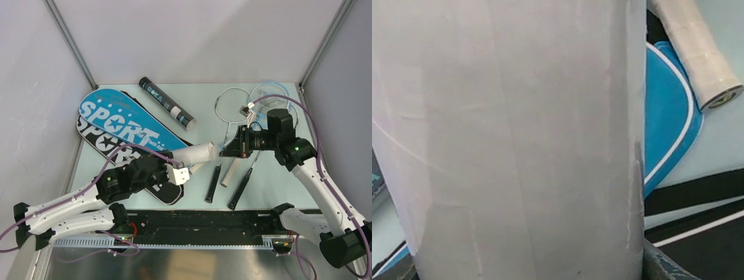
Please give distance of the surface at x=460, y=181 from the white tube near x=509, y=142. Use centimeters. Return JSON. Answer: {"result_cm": 1.2}
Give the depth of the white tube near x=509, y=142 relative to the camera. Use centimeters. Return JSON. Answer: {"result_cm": 7.5}
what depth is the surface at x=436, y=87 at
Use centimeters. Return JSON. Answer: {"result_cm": 7.0}
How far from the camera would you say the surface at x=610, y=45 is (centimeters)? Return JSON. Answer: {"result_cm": 7.5}
